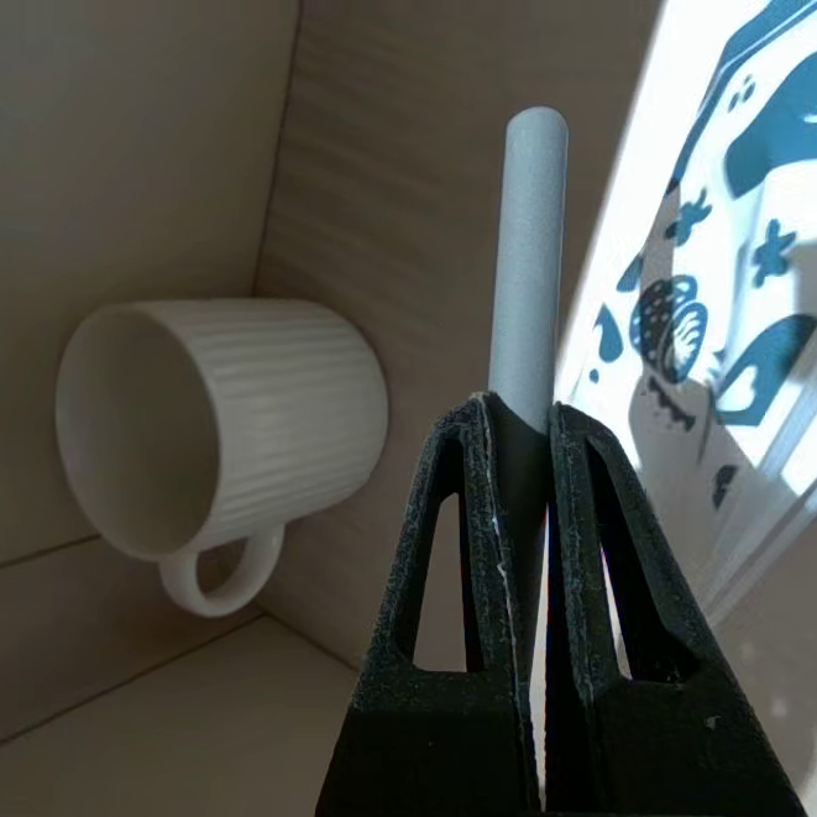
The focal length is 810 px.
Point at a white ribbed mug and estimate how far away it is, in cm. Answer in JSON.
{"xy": [220, 403], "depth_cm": 25.3}
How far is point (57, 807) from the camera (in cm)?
26.7
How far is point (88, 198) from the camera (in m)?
0.28
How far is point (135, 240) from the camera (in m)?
0.30
